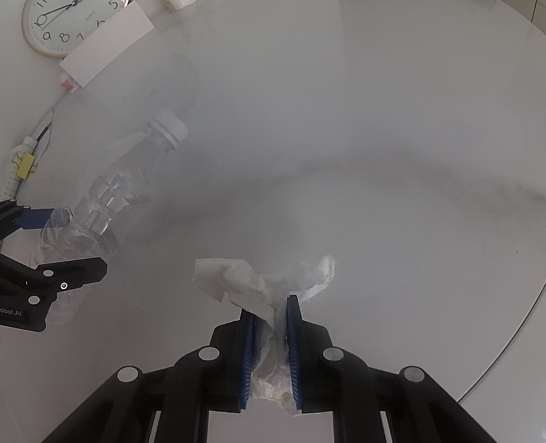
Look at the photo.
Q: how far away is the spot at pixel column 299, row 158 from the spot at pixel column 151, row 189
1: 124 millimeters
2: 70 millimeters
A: 1
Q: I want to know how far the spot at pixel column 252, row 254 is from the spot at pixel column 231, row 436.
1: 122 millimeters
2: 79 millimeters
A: 1
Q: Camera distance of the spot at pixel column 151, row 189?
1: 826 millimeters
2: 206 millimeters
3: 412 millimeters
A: 2
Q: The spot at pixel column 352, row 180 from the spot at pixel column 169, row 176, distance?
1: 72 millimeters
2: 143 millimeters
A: 2
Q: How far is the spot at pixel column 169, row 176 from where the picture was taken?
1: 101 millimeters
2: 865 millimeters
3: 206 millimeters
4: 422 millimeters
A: 3
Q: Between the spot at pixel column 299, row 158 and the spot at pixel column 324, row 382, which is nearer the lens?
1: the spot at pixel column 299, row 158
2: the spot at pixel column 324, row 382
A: 2
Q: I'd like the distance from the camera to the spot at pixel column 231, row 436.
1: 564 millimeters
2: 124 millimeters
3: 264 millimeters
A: 2
